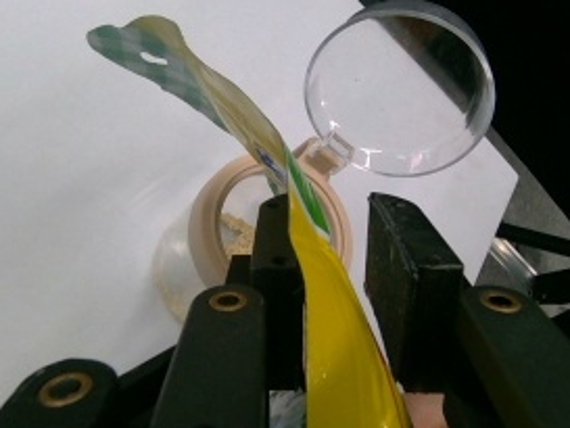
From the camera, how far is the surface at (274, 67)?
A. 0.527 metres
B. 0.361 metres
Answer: B.
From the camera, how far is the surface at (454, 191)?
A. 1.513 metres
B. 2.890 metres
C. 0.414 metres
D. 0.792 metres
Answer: C.
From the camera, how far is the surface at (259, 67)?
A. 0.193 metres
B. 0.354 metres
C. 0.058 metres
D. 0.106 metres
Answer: B.
